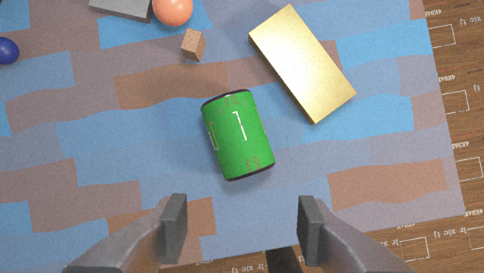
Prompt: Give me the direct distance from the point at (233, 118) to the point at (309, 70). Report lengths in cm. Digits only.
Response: 13.3

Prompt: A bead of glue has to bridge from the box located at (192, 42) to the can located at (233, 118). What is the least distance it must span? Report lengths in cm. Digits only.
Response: 6.8

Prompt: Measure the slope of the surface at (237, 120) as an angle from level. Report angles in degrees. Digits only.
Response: 11

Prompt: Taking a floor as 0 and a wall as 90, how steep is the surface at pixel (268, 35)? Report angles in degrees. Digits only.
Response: 0

